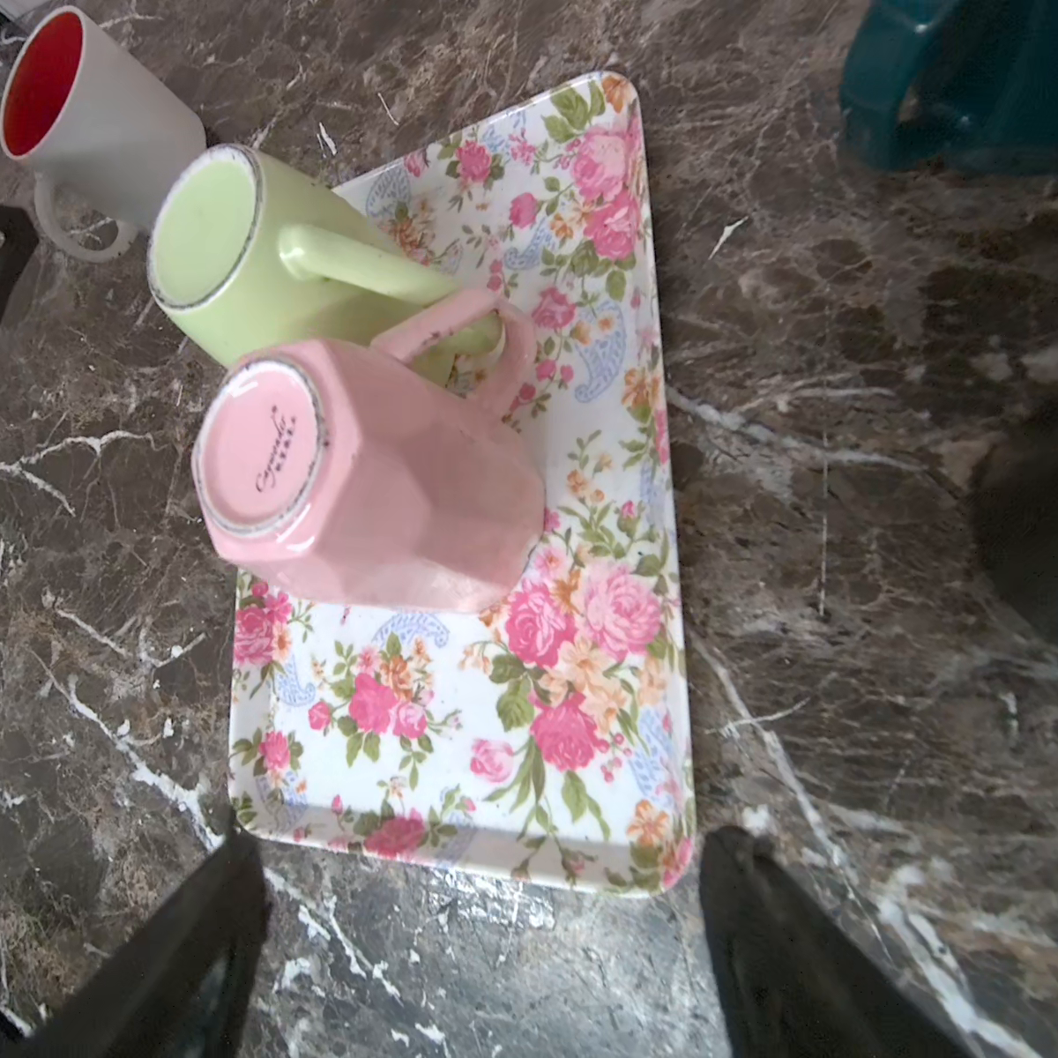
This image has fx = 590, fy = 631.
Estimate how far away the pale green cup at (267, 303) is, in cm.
20.1
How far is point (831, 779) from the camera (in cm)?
18.9
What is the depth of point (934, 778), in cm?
17.7
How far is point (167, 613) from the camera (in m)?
0.344
